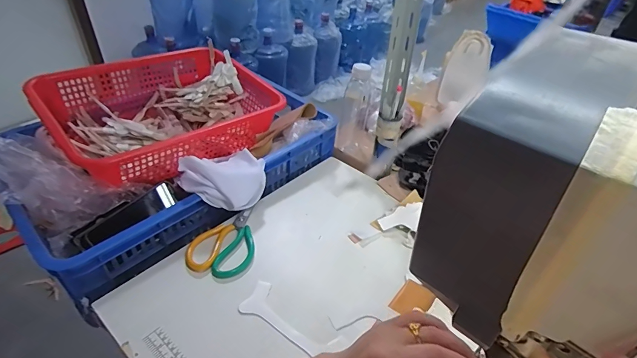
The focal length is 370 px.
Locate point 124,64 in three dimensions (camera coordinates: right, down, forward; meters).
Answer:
(-0.421, -0.249, 0.807)

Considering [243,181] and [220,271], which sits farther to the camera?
[243,181]

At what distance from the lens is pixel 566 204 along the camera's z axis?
0.133 meters

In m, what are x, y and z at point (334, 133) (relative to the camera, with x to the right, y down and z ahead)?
(0.036, -0.101, 0.835)

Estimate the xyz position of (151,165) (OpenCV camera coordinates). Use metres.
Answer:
(-0.293, -0.023, 0.655)

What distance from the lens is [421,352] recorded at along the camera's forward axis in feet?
0.894

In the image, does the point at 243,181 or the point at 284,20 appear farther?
the point at 284,20

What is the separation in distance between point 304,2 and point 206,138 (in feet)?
6.215

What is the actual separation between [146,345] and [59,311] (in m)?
1.164

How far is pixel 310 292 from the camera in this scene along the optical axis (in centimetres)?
57.2

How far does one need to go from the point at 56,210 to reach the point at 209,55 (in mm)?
489

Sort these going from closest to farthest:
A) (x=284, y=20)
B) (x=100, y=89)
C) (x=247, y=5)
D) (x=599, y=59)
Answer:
(x=599, y=59)
(x=100, y=89)
(x=247, y=5)
(x=284, y=20)

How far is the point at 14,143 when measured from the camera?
1.870ft

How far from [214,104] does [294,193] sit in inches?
10.77

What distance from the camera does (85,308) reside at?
571 millimetres

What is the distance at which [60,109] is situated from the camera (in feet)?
2.486

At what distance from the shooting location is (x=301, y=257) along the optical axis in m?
0.619

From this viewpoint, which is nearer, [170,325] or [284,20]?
[170,325]

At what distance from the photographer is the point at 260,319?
20.81 inches

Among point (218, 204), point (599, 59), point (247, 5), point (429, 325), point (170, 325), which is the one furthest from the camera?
point (247, 5)

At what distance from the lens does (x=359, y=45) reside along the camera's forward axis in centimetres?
270.4

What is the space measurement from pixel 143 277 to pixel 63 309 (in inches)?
42.75

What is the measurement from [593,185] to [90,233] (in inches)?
26.14
